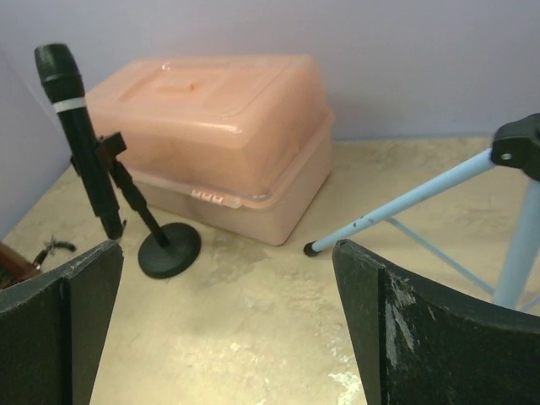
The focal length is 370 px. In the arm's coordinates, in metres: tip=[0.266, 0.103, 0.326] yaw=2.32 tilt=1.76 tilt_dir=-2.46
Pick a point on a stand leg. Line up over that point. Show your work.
Stand leg: pixel (538, 204)
Going straight down, the gripper lands: below the image
Gap right in the image ≈ 0.178 m
Gap up in the image ≈ 0.078 m
Image right, in the arm's axes = (cos(yaw), sin(yaw)) = (cos(2.32), sin(2.32)) = (-0.681, 0.732)
Image up, in the arm's axes = (-sin(yaw), cos(yaw)) = (-0.732, -0.681)
Move = gap right * image right + gap up * image up = 0.178 * (-0.681, 0.732) + 0.078 * (-0.732, -0.681) = (-0.178, 0.077) m
New position = tip + move = (0.266, 0.103) + (-0.178, 0.077) = (0.088, 0.180) m
Length of the move = sqrt((-0.178)^2 + 0.077^2) = 0.194 m
Lined up to begin with (within 0.02 m)? 0.194 >= 0.02, so no
